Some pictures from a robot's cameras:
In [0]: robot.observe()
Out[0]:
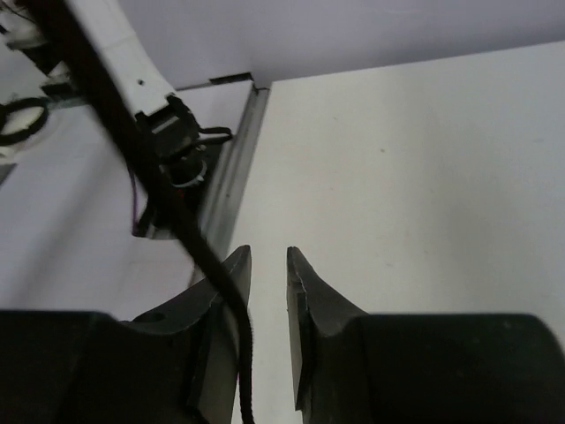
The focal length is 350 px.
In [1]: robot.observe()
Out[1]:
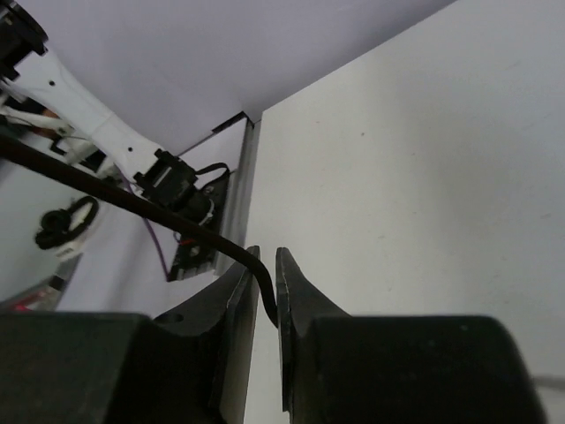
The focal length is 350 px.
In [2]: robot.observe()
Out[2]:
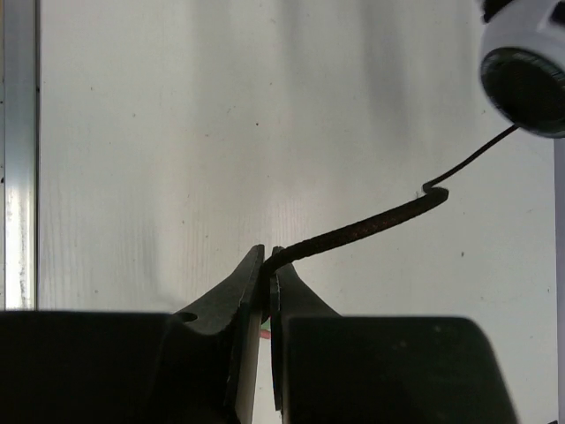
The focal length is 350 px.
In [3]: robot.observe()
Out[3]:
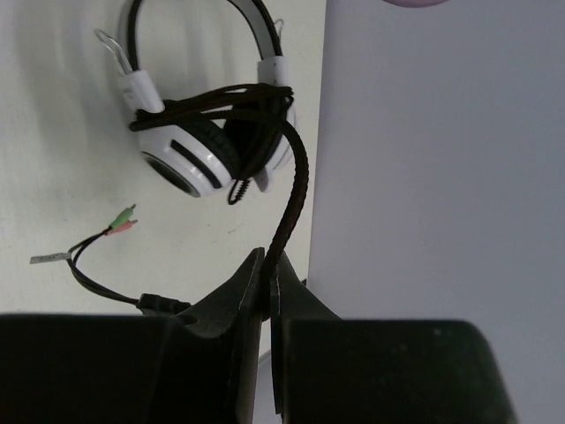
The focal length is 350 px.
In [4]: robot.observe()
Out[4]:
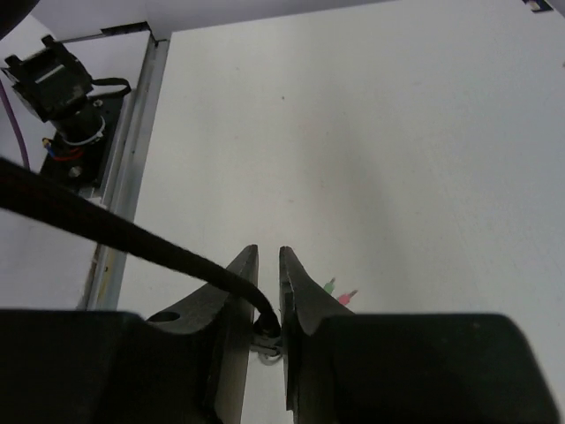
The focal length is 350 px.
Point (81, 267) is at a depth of 410mm.
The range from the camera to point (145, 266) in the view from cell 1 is 654mm.
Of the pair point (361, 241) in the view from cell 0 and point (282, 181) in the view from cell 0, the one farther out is point (282, 181) in the view from cell 0.
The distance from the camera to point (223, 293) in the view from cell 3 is 93mm.
